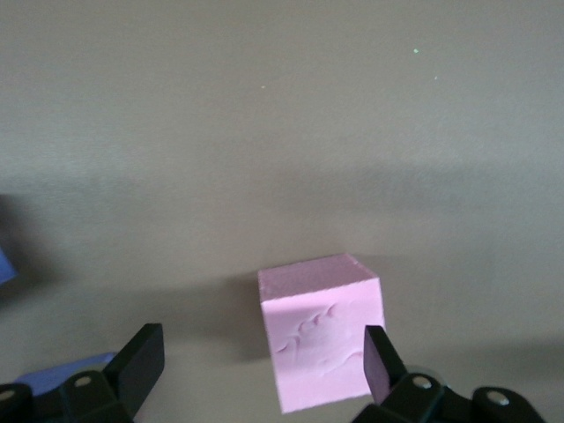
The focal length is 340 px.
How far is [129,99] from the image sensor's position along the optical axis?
20.6cm

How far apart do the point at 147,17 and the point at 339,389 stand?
0.24m

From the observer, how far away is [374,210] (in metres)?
0.23

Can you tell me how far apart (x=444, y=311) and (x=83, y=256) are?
247 millimetres

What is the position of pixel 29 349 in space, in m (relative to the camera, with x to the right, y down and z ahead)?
(-0.164, 0.086, 0.218)

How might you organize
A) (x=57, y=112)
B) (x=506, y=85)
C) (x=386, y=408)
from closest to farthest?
(x=386, y=408) → (x=57, y=112) → (x=506, y=85)

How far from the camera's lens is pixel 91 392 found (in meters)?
0.10

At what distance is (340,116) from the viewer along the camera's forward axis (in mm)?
219

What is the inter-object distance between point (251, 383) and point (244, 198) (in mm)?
128

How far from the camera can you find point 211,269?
22.3 centimetres

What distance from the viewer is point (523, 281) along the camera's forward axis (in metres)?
0.25

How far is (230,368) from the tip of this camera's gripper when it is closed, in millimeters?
85

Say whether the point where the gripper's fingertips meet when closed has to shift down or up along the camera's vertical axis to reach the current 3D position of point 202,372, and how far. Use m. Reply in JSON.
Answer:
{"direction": "down", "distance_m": 0.044}

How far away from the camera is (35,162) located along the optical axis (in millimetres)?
205

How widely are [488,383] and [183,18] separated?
1.075ft

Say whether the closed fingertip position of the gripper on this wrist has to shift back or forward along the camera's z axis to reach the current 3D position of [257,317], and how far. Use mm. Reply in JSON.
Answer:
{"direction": "forward", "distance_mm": 66}

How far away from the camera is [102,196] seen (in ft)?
0.69

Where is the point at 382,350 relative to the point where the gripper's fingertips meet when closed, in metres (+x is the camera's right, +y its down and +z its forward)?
(0.047, -0.012, -0.038)

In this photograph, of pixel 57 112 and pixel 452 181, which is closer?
pixel 57 112

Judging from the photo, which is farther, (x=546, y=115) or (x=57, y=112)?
(x=546, y=115)

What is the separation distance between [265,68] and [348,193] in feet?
0.31

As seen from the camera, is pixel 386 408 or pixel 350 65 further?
pixel 350 65

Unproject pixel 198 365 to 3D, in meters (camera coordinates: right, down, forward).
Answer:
(-0.058, 0.101, 0.230)

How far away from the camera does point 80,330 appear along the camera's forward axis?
21.9 centimetres

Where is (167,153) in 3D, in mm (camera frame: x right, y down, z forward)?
(-73, -38, 212)

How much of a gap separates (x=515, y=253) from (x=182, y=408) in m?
0.26

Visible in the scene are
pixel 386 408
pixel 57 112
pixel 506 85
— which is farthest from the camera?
pixel 506 85
